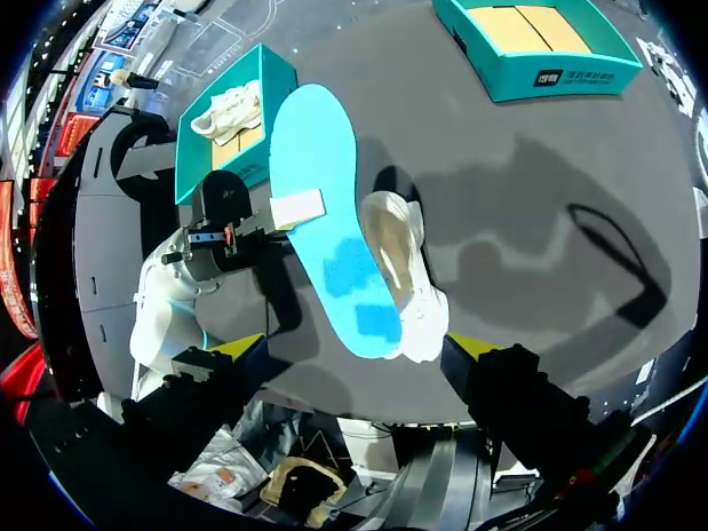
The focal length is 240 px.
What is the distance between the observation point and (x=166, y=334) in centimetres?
22.9

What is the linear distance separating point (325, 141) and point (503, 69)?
0.30 metres

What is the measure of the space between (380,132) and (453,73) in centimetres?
20.2

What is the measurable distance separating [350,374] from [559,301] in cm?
45.1

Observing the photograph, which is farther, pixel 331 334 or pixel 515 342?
pixel 331 334

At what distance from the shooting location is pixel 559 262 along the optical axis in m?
0.31

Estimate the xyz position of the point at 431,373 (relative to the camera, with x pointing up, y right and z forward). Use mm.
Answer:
(-214, 151, 426)

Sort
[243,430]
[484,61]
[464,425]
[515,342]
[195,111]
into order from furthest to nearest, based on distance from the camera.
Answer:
[243,430] > [464,425] > [195,111] > [515,342] > [484,61]

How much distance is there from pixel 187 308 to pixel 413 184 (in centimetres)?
42.5

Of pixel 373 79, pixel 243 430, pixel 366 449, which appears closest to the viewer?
pixel 373 79

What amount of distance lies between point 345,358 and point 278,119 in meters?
0.46

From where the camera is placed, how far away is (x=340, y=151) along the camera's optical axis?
176 mm

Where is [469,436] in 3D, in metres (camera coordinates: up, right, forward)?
(-0.617, 0.406, 0.631)

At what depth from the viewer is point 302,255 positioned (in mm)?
201

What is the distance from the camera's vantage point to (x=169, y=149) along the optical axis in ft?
1.74

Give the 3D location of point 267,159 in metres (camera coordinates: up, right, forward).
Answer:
(0.212, -0.177, 0.435)

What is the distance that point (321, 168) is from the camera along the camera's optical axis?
182 mm

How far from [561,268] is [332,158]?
408 mm

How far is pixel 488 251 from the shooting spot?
1.192 ft

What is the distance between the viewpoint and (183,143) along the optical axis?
521 millimetres

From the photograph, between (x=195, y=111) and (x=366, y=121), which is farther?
(x=195, y=111)

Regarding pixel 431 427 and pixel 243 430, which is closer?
pixel 431 427

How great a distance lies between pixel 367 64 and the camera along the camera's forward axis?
39.9cm
